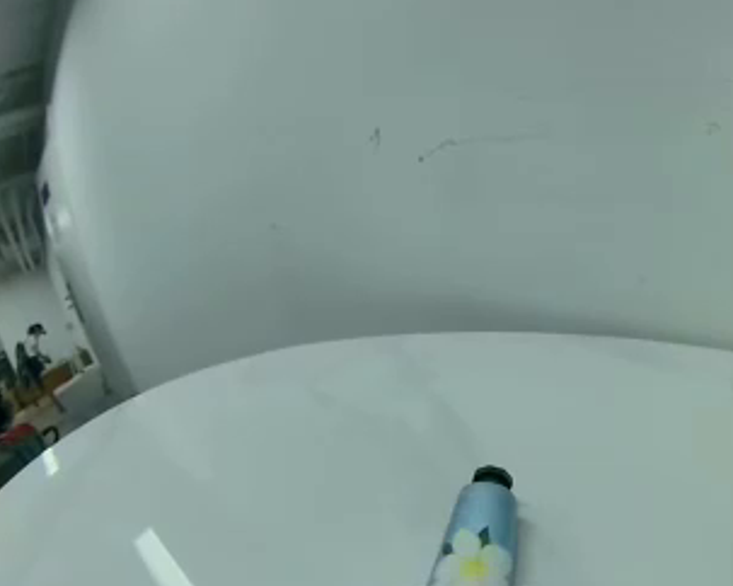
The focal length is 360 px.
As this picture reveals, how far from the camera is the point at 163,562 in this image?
0.160 m

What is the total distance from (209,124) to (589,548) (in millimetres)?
807

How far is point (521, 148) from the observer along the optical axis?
31.7cm

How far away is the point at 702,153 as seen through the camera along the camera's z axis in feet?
0.684

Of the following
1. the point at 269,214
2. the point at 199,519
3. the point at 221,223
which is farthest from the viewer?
the point at 221,223

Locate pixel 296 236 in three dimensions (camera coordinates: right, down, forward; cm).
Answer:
(-10.5, -8.6, 58.5)

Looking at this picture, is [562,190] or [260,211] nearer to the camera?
[562,190]

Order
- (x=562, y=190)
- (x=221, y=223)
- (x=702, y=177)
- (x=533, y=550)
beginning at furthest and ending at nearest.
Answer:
1. (x=221, y=223)
2. (x=562, y=190)
3. (x=702, y=177)
4. (x=533, y=550)

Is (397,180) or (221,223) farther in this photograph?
(221,223)

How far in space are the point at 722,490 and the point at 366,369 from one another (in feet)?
0.969

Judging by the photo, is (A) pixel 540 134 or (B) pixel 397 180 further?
(B) pixel 397 180

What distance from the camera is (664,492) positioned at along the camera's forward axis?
11.1 centimetres

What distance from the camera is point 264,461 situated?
0.765ft

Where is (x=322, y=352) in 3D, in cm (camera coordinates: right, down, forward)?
(-5.1, 6.6, 43.1)

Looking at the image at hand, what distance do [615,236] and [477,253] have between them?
138 mm

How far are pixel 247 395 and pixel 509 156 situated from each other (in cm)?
33.4

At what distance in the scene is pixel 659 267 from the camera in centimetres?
24.6

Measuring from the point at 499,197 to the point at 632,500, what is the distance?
292 mm

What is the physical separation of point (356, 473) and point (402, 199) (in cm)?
31.5

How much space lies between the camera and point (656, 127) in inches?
9.08

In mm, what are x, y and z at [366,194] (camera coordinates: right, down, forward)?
(-2, -118, 465)

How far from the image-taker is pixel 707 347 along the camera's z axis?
8.70 inches

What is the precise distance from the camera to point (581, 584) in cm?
8.7
